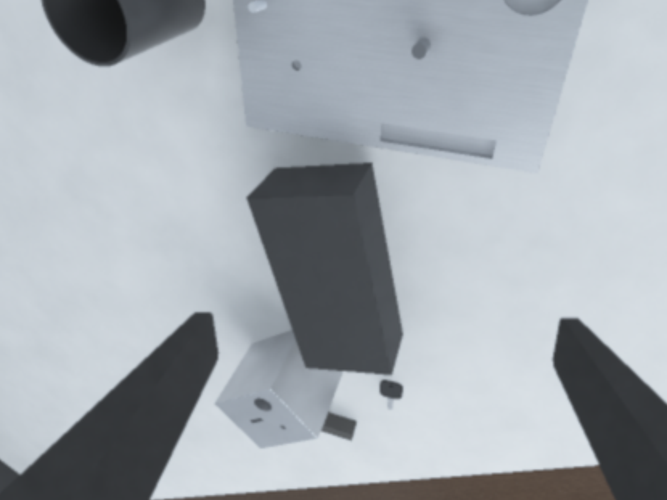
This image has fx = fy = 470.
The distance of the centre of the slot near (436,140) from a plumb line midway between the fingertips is 20 mm.
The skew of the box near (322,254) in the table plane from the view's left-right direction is 77°.
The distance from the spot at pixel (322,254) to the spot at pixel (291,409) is 162 mm.
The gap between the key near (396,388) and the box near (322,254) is 67 mm.
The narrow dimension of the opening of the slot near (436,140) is 13 mm.
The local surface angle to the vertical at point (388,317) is 1°.
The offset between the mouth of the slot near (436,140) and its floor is 5 mm.
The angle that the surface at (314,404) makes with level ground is 90°.
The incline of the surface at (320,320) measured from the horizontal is 0°.
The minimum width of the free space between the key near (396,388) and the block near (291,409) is 40 mm.
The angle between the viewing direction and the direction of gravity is 40°.
